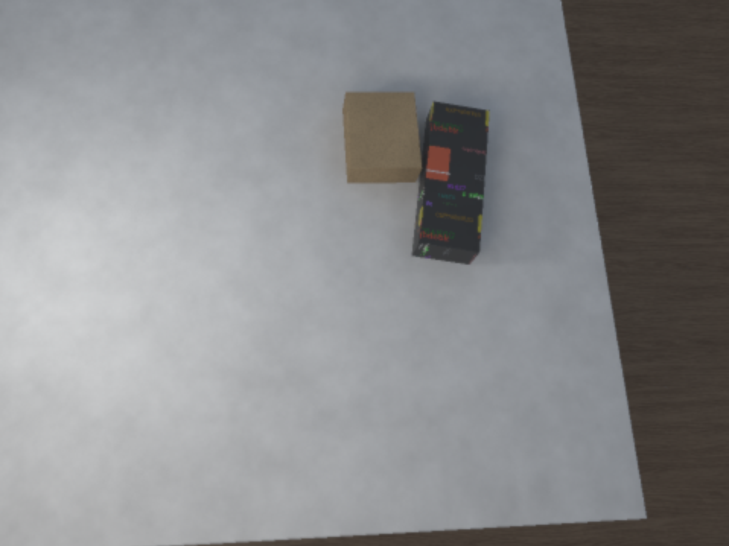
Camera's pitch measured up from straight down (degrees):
18
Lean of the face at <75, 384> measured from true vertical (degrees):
90
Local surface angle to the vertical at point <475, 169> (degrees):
90
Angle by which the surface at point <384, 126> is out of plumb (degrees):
90
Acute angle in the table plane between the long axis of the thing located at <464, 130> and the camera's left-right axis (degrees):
83
